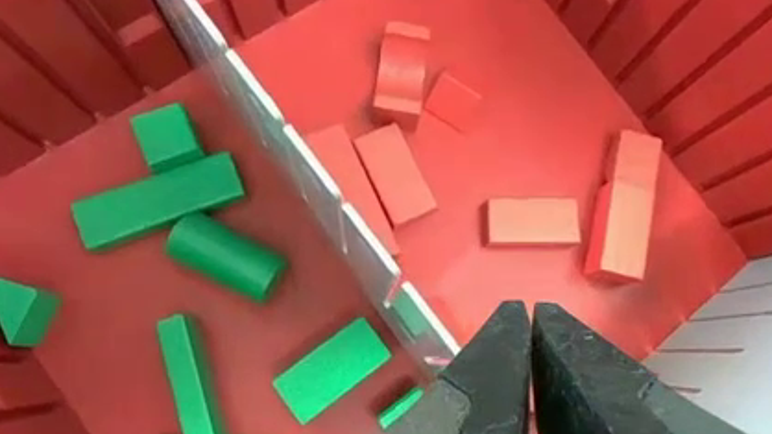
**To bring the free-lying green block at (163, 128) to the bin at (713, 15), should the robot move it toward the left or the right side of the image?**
right

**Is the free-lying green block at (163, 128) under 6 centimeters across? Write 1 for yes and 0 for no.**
1

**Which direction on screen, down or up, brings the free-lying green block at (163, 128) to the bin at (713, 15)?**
up

